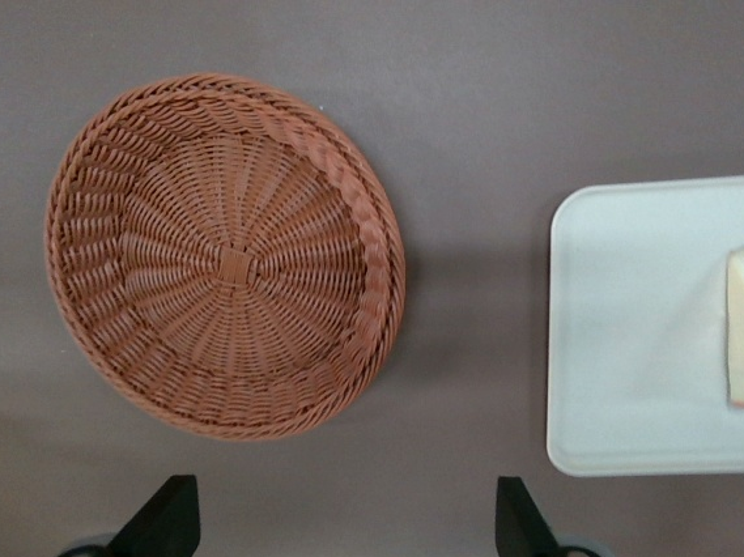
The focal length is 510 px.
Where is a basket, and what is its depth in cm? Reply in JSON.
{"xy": [221, 256], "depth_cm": 44.2}
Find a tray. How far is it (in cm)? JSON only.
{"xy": [621, 392], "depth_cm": 46.2}
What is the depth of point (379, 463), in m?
0.50
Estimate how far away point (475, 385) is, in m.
0.47
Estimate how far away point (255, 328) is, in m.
0.46
